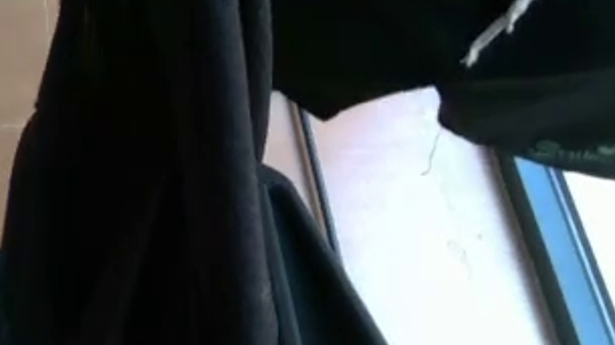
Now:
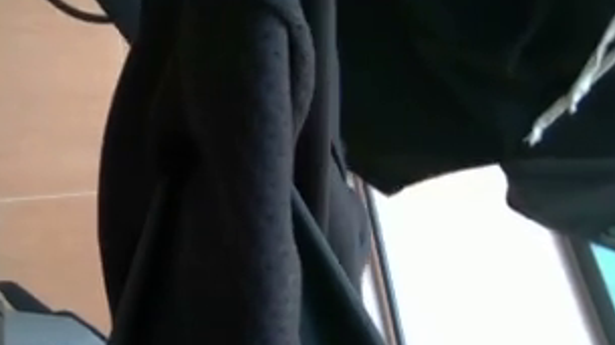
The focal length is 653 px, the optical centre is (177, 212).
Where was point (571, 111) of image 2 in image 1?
[508, 31]
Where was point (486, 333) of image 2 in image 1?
[417, 246]
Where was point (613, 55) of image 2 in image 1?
out of view
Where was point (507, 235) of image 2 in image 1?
[436, 149]
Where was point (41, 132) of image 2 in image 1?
out of view
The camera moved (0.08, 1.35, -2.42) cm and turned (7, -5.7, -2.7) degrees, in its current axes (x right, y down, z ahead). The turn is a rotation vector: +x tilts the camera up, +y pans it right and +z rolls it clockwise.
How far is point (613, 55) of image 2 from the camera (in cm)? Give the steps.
In image 1: out of view, so can't triangulate
Depth by eye ≈ 49.2 cm
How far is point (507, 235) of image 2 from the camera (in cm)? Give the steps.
In image 1: (436, 149)
Lens distortion: small
Without the rotation = (436, 149) rotated by (-7, 5.7, 2.7) degrees = (515, 242)
Parallax in x = 515 − 507 = 8 px, too small to triangulate
Depth by eye ≈ 137.8 cm
